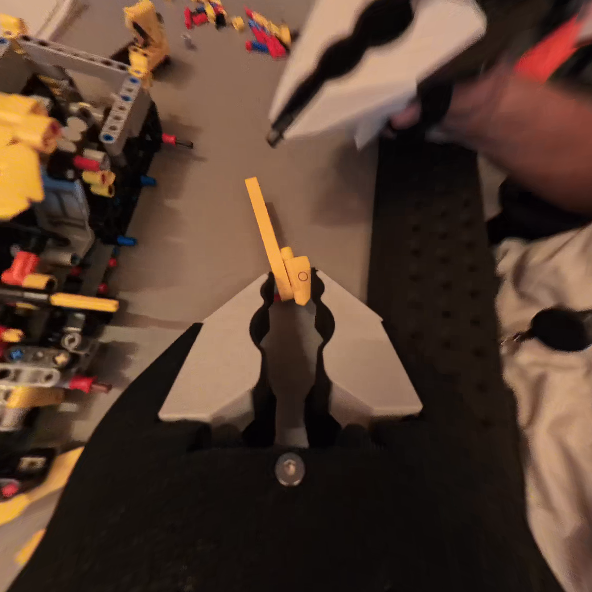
Along the optical axis, the point at (42, 22) is offset behind the point at (51, 349) by 9 cm.
The distance separating the point at (464, 114) and the point at (209, 237) is roughly 20 cm.
Looking through the camera, the point at (464, 114) is about 17 cm away.
In camera coordinates, the point at (193, 479) has a depth of 5 cm.
Between the point at (209, 237) and the point at (0, 274), the nearer to the camera turns out to be the point at (0, 274).
The distance separating the point at (193, 479) and the point at (21, 73) is roughly 24 cm.
